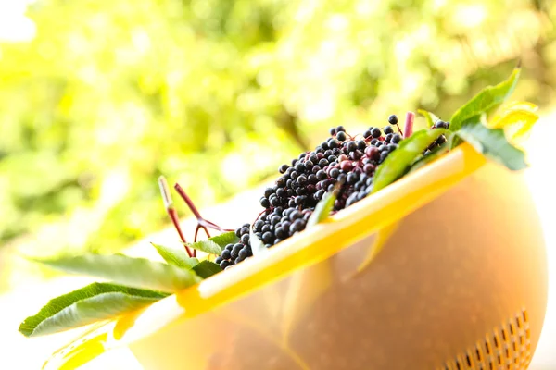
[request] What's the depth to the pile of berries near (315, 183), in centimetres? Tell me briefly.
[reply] Its depth is about 61.3 cm.
